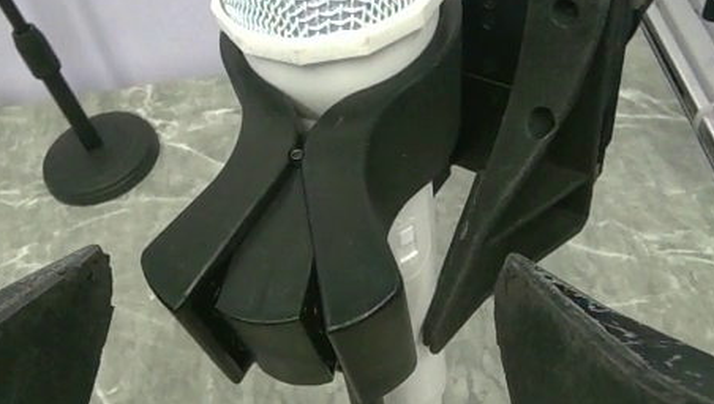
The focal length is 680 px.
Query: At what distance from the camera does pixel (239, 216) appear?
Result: 12.2 centimeters
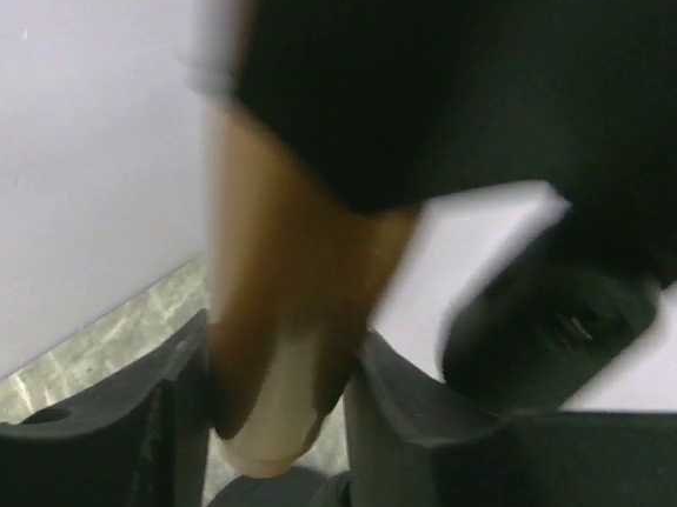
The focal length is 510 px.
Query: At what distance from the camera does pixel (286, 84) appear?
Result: 5.3 centimeters
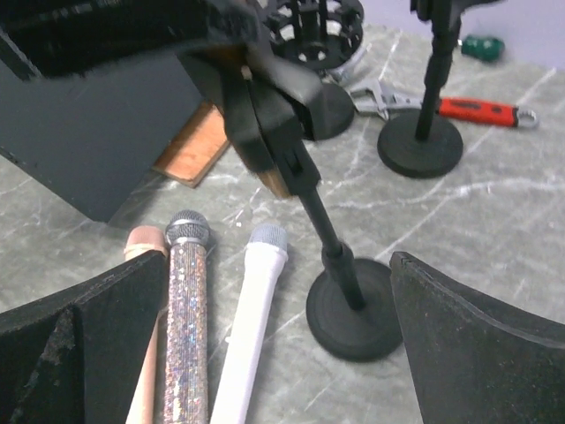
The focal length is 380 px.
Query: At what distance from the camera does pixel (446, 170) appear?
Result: 47.8 centimeters
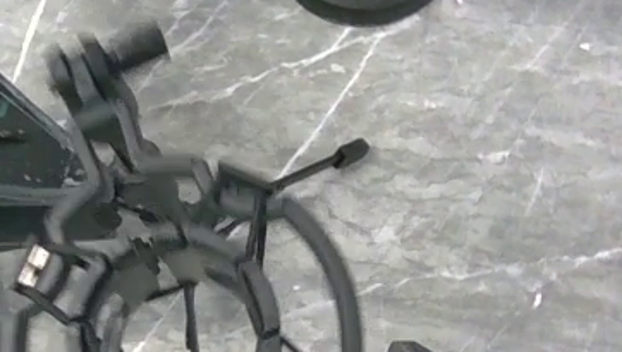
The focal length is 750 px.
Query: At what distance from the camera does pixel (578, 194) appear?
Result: 44.2 centimeters
